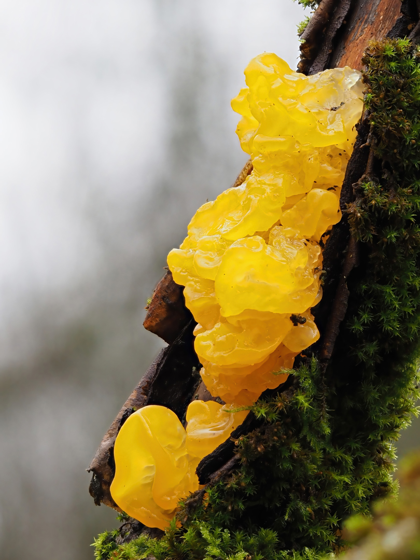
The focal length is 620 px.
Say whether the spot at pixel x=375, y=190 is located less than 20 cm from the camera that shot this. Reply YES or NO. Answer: YES
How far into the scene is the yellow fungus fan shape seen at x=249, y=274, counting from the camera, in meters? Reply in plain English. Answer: The range from the camera to the yellow fungus fan shape seen at x=249, y=274 is 0.084 m.
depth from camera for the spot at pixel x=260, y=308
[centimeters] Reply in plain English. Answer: Measured from the camera, the spot at pixel x=260, y=308 is 8.4 cm away.
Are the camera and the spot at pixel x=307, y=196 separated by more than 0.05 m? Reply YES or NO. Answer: YES
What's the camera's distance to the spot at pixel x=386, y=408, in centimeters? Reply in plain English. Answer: The camera is separated from the spot at pixel x=386, y=408 by 9.4 cm.
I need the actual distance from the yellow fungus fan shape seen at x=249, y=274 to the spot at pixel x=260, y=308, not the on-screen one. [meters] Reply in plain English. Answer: The yellow fungus fan shape seen at x=249, y=274 and the spot at pixel x=260, y=308 sit about 0.005 m from each other.
